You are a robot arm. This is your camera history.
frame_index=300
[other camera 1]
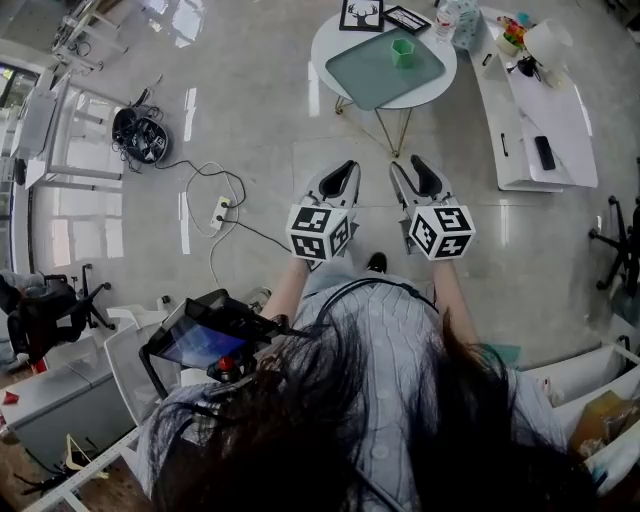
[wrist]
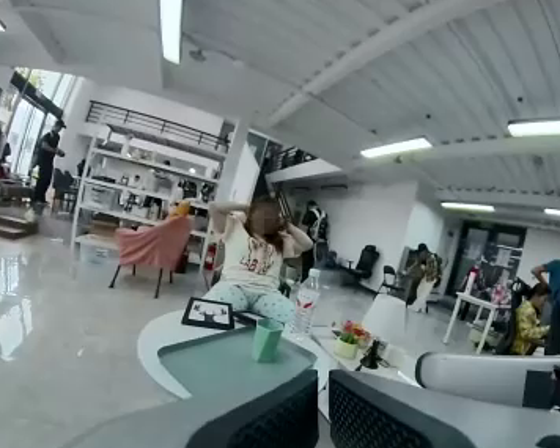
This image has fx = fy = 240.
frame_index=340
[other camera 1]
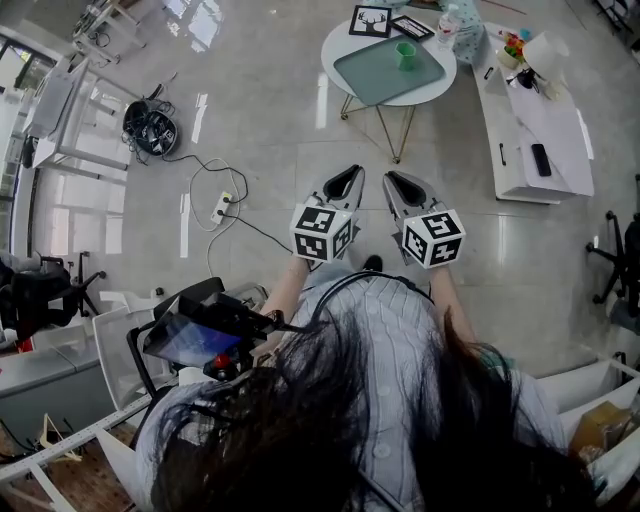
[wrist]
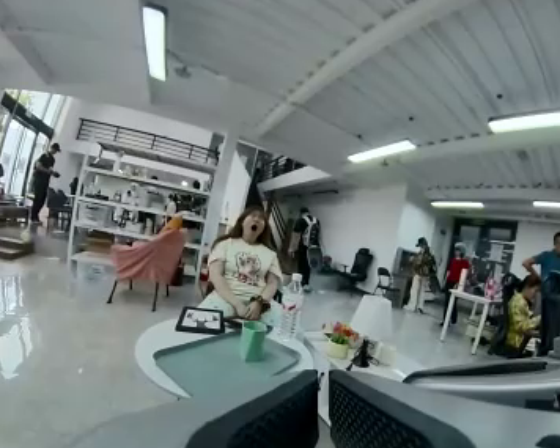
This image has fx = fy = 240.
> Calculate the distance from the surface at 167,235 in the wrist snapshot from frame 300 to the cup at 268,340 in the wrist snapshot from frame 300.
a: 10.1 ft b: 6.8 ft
b
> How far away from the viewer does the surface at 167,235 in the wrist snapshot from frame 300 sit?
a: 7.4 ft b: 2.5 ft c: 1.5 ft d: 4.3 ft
a
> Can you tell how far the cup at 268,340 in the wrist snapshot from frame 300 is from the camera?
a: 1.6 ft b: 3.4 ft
a
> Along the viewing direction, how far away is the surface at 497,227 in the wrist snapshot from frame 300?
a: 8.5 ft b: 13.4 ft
b
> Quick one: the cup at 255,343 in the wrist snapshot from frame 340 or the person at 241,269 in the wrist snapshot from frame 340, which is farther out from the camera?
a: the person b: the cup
a
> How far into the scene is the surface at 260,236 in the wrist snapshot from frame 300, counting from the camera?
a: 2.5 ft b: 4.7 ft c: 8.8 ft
b
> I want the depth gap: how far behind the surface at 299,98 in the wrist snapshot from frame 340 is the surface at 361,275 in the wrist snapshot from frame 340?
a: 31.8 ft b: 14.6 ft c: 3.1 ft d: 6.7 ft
d
